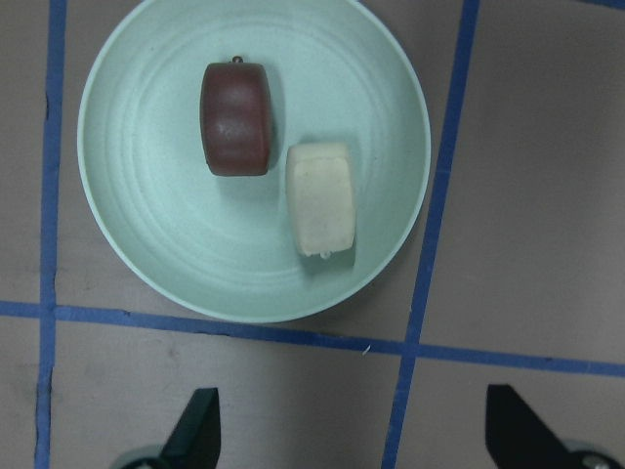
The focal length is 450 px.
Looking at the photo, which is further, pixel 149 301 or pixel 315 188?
pixel 149 301

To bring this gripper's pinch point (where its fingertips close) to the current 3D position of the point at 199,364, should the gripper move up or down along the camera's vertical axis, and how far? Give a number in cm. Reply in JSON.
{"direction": "down", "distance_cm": 3.0}

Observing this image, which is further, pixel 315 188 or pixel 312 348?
pixel 312 348

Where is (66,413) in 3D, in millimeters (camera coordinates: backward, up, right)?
(-307, -123, -170)

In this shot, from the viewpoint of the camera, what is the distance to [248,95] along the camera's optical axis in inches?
9.33

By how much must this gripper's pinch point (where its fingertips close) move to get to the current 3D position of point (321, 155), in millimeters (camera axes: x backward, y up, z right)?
(-78, 100, -9)

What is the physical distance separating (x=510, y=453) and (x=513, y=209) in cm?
20.0

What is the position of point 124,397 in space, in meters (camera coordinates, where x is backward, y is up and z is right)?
(-0.307, -0.111, -0.131)

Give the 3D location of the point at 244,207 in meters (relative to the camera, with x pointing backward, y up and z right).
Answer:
(-0.285, 0.016, -0.045)

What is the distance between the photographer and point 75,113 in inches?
10.69

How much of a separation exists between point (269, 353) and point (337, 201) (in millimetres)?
124

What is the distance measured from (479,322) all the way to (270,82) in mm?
210

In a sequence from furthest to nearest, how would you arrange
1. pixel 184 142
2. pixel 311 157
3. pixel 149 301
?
1. pixel 149 301
2. pixel 184 142
3. pixel 311 157

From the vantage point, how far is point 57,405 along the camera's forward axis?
30.6 centimetres

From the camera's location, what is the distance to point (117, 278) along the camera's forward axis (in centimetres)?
29.1

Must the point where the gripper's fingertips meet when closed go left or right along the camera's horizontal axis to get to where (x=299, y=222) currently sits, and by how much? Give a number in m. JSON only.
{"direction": "left", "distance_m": 0.021}

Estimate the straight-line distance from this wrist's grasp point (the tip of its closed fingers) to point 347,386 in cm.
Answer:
16.1

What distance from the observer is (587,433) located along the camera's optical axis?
1.086 feet

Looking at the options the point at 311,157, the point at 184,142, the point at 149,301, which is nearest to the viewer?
the point at 311,157

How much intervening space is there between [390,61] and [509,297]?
0.175 metres

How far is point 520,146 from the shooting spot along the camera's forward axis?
0.289 m

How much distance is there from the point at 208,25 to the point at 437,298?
223mm

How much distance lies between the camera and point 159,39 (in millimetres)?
255

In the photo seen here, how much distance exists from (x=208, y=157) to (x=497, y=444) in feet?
0.620

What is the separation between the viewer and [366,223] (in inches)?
11.23

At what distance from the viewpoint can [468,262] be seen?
0.990ft
